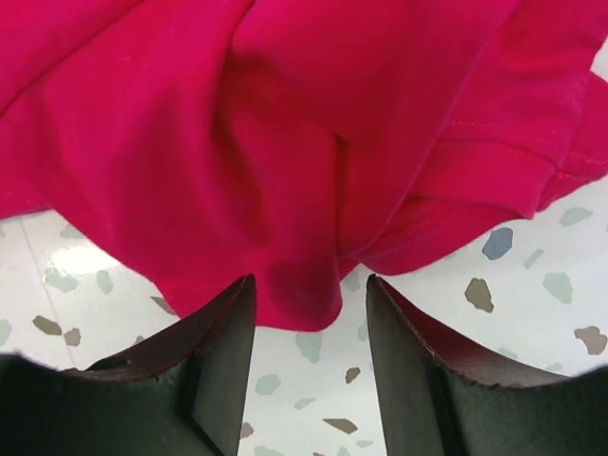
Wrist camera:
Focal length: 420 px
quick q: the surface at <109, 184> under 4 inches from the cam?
Nope.

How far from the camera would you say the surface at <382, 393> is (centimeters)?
12

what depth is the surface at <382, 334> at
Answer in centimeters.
12

